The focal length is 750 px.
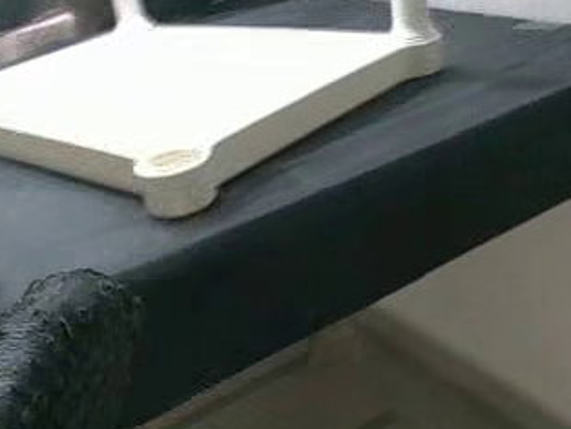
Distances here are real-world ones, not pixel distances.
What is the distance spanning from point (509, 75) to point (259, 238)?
308mm

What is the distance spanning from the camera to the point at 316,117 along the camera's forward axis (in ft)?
1.964

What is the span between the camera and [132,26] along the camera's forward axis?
103.2 centimetres

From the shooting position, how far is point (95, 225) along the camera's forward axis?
517 millimetres

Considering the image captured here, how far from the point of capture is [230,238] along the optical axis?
458mm

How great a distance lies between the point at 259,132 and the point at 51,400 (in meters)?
0.494

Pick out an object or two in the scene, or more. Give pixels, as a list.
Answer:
- upturned table (181, 92)

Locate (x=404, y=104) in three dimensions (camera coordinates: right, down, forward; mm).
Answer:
(99, -91, 616)

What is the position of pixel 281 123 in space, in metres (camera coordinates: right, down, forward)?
(-0.002, -0.070, 0.575)

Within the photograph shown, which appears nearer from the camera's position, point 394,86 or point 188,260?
point 188,260

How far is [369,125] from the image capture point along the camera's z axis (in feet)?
1.909

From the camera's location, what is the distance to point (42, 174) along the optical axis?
2.099ft

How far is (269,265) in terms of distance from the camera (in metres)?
0.462

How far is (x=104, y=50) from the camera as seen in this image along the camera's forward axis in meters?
0.910

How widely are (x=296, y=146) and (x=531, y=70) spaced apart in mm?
231

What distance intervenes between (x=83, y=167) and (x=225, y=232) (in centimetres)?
19.3
